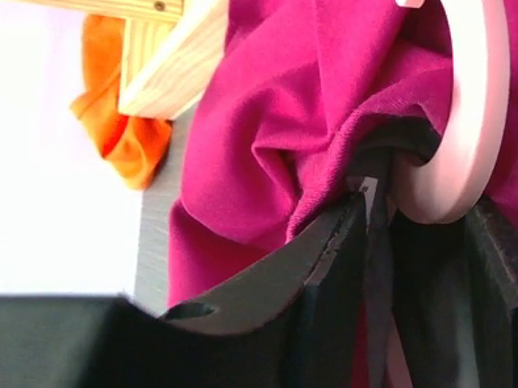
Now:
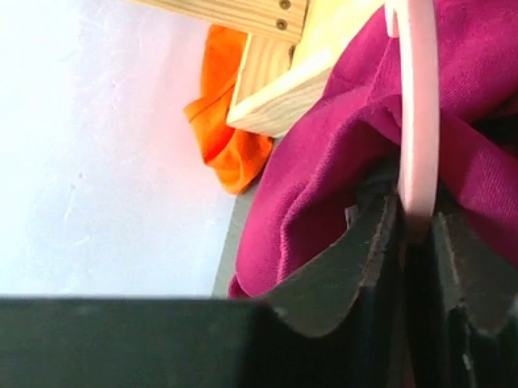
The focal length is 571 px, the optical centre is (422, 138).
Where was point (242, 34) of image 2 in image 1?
[120, 21]
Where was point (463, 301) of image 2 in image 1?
on the gripper
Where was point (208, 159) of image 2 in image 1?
[105, 153]
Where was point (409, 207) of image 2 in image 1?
moved
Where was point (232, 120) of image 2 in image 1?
[123, 106]
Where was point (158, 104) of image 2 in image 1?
[40, 115]
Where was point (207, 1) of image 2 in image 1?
out of view
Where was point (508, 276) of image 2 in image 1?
on the gripper
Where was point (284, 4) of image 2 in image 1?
out of view
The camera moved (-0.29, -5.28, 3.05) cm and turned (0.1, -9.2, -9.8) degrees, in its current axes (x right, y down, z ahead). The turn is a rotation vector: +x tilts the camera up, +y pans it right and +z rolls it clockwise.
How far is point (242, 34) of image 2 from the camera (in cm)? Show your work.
Match in image 1: (120, 21)
Lens distortion: small
Without the rotation = (120, 21) rotated by (-0.1, 9.2, 9.8) degrees = (251, -9)
Shift in y = -9 - 34 = -43 px
Pixels from centre = -9 - 138 = -147 px
Depth = (focal length × move down - pixels from centre × move ahead) / shift = (571 × (-5.28) - (-147) × 3.05) / (-43) = (-3014.88 - (-448.35)) / (-43) = -2566.53 / (-43) = 59.7 cm
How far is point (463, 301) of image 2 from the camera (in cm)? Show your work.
Match in image 1: it moves with the camera, so can't triangulate
Depth ≈ 7.8 cm
